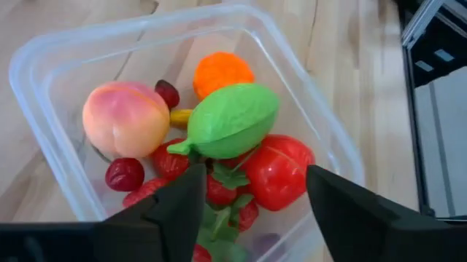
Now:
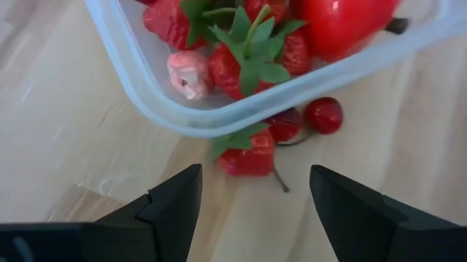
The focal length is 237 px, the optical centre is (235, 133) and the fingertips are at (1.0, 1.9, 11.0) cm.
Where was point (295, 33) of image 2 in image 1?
[246, 205]
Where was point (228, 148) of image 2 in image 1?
out of view
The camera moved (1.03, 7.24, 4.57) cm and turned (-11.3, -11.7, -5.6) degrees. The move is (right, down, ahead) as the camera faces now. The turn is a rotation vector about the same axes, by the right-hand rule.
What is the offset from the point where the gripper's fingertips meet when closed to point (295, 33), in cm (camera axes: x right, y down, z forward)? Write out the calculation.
In image 1: (246, 205)
Lens distortion: small
With the camera's turn undone = (246, 205) rotated by (11.3, 11.7, 5.6) degrees = (289, 160)
Parallax in y = 160 - 33 = 127 px
Pixels from centre = 160 - 133 = 27 px
Depth = (focal length × move down - pixels from centre × move ahead) / parallax = (237 × 7.24 - 27 × 4.57) / 127 = (1715.88 - 123.39) / 127 = 1592.49 / 127 = 12.5 cm
Right of the camera = (x - centre x) × depth / focal length = (295 - 235) × 12.5 / 237 = 3.2 cm
Down from the camera = (y - centre y) × depth / focal length = (33 - 133) × 12.5 / 237 = -5.3 cm
From the fingertips = (right, down, depth) - fingertips = (3.2, -5.3, 12.5) - (1.0, 1.9, 11.0) = (2.2, -7.2, 1.5) cm
Between the fingers? no
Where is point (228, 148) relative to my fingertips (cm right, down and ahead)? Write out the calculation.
In image 1: out of view, so can't triangulate
Depth ≈ 12.0 cm
Right of the camera = (x - centre x) × depth / focal length = (228 - 235) × 12.0 / 237 = -0.4 cm
Down from the camera = (y - centre y) × depth / focal length = (148 - 133) × 12.0 / 237 = 0.8 cm
From the fingertips = (right, down, depth) - fingertips = (-0.4, 0.8, 12.0) - (1.0, 1.9, 11.0) = (-1.4, -1.1, 1.0) cm
Between the fingers? maybe
